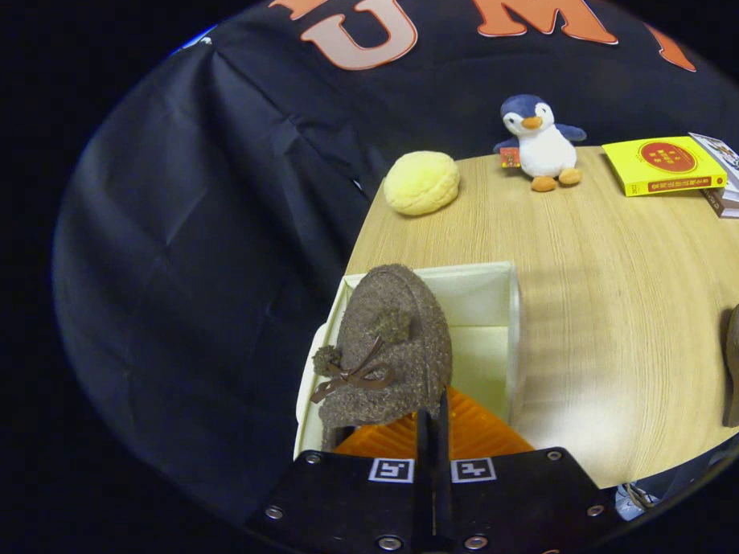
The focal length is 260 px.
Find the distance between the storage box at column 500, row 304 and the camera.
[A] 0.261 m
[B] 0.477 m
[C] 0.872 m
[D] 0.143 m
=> A
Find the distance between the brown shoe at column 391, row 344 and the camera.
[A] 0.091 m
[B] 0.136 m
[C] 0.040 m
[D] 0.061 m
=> B
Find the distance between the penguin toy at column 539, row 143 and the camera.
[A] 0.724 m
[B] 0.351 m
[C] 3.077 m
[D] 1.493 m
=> B
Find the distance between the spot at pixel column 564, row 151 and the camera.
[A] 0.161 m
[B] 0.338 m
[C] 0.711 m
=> B
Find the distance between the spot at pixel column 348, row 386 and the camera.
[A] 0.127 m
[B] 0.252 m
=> A
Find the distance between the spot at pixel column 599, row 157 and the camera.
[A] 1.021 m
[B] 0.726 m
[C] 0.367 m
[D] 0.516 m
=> C
